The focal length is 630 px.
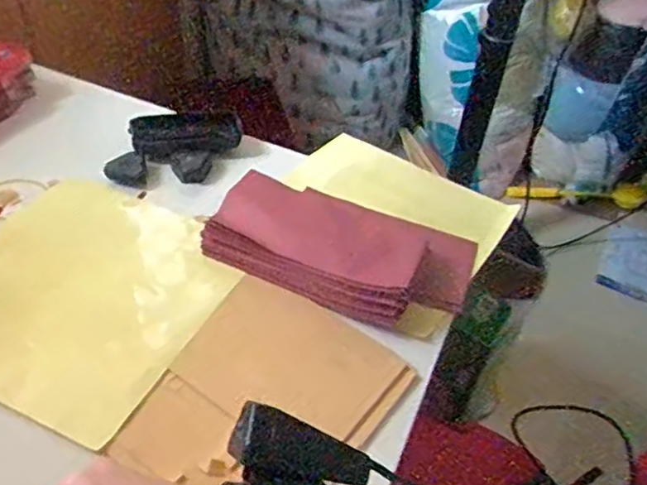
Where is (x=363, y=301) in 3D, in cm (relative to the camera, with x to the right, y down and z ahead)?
(3.3, 4.8, 50.8)

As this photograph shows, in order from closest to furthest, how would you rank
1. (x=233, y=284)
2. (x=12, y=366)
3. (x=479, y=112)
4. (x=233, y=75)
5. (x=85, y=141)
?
(x=12, y=366)
(x=233, y=284)
(x=85, y=141)
(x=479, y=112)
(x=233, y=75)

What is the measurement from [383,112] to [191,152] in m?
0.961

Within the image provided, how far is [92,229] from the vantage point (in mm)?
575

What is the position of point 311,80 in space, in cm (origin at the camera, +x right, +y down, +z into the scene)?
(-2.8, -38.0, 147.5)

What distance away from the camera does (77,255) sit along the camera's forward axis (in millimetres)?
553

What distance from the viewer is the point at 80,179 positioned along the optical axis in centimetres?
61.4

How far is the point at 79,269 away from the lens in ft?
1.777

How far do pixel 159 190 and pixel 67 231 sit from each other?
0.094 m

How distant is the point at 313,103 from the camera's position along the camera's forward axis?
1.512 meters

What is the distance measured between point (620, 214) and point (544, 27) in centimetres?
55.1

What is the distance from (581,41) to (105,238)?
118.7cm

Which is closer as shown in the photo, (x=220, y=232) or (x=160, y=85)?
(x=220, y=232)

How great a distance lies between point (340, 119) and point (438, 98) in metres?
0.241

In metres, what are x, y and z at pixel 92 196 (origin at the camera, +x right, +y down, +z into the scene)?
(-0.220, -0.044, 0.602)

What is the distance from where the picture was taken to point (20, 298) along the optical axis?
0.515 meters

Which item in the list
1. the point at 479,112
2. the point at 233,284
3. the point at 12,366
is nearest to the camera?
the point at 12,366

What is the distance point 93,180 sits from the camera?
2.009 feet

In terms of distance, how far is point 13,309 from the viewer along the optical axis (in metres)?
0.505

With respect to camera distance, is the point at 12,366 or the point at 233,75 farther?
the point at 233,75

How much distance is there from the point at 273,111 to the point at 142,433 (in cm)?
120.5

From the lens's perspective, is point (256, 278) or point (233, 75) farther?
point (233, 75)

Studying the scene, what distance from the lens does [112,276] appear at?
540 mm
